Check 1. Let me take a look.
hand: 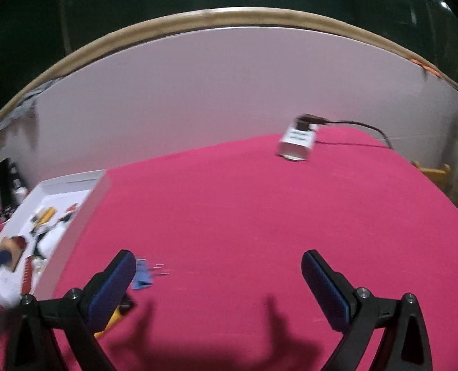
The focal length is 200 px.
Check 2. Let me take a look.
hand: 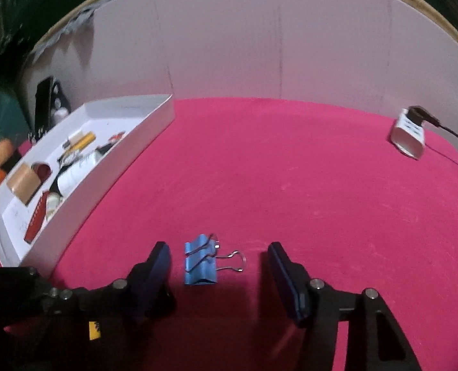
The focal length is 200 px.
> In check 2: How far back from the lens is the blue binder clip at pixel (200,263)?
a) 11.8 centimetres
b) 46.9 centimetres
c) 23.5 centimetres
a
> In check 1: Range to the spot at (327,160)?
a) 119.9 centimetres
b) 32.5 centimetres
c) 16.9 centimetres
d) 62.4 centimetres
b
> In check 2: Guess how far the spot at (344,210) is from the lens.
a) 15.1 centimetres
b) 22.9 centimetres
a
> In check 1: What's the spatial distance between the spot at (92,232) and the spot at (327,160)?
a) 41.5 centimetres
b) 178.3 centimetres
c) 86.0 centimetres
a
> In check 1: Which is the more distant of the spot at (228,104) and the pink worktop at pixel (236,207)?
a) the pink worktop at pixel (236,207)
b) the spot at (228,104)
b
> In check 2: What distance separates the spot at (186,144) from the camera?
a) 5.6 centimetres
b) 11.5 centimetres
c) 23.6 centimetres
c
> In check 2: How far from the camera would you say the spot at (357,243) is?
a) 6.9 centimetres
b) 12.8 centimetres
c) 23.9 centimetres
b
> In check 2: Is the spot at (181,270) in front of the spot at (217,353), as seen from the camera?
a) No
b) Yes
a
